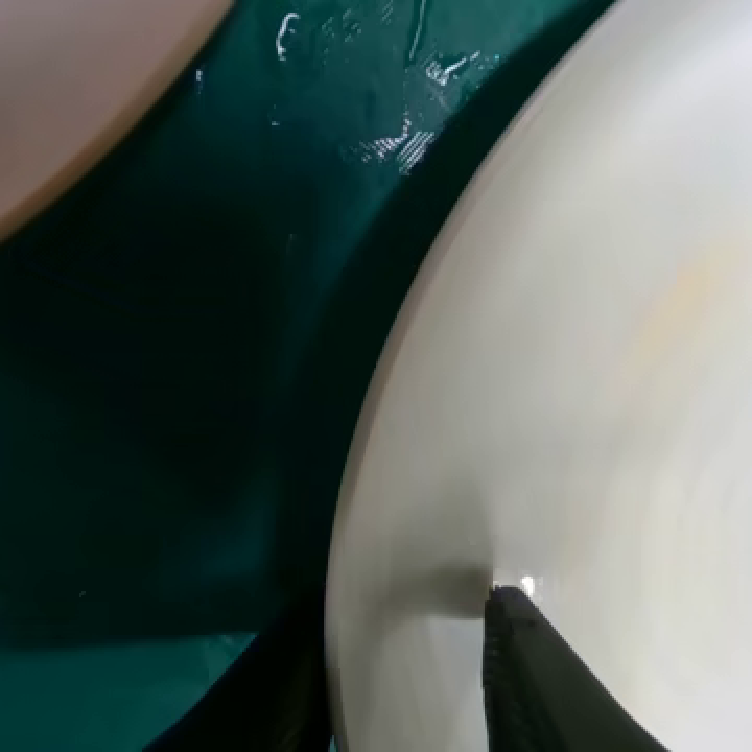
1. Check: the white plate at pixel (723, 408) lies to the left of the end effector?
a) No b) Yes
a
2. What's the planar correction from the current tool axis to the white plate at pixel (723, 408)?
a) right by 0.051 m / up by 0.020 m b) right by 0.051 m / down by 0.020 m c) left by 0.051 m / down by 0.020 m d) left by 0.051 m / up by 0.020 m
a
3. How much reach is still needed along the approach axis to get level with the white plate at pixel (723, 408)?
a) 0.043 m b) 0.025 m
b
